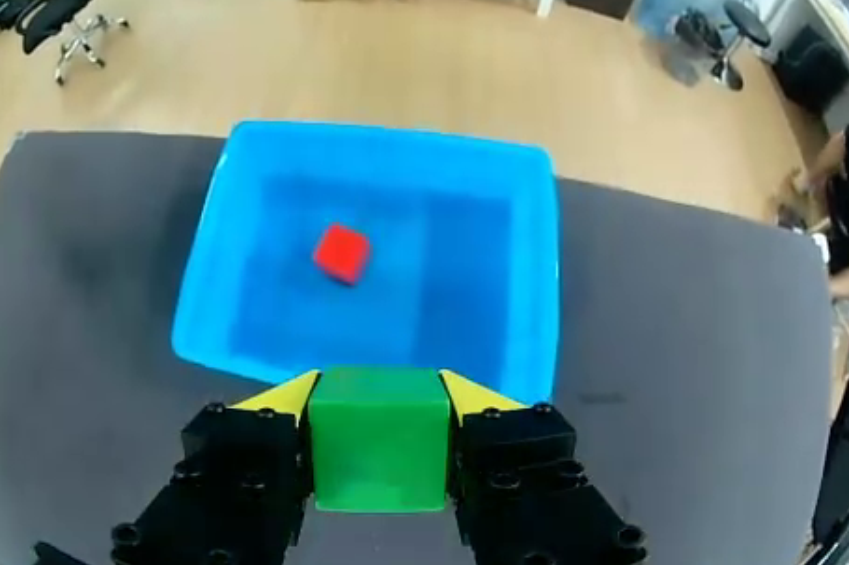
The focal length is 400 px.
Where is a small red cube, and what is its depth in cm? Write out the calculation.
Location: (342, 252)
Endpoints: (331, 275), (354, 230)
Apparent size = sqrt((354 - 331)^2 + (275 - 230)^2) = 51 px
Real size ≈ 3.5 cm
Distance from the camera = focal length * real size / apparent size = 400 * 3.5 / 51 = 27.5 cm
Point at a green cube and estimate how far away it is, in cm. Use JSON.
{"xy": [379, 416], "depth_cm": 8.9}
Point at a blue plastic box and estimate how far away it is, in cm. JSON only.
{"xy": [458, 211], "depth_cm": 30.9}
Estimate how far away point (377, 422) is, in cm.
8.8
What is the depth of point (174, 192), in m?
0.33
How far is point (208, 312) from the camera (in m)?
0.24
